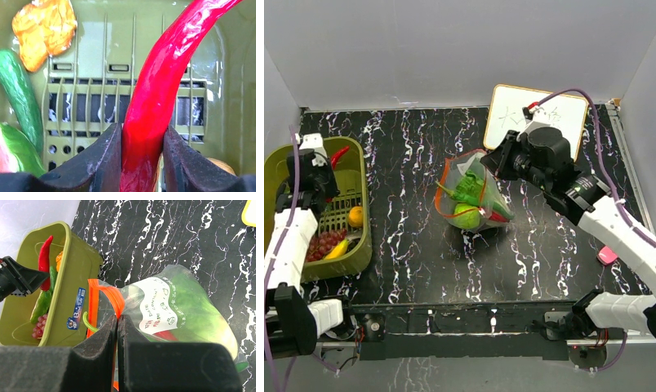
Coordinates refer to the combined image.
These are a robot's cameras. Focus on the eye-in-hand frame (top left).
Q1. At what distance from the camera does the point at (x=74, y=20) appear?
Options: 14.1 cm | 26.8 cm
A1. 26.8 cm

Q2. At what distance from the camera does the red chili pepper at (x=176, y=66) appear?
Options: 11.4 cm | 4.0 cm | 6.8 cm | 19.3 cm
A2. 11.4 cm

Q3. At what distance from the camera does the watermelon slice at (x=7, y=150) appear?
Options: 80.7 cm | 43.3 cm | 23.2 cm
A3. 23.2 cm

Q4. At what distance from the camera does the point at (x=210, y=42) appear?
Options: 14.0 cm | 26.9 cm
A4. 26.9 cm

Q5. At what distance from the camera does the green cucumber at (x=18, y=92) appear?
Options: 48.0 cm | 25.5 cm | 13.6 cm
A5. 25.5 cm

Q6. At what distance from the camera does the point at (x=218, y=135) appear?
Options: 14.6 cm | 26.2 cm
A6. 26.2 cm

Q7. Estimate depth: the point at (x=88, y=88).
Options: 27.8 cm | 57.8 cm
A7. 27.8 cm

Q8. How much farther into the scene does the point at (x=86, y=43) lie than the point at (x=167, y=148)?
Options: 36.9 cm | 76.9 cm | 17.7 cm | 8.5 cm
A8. 17.7 cm

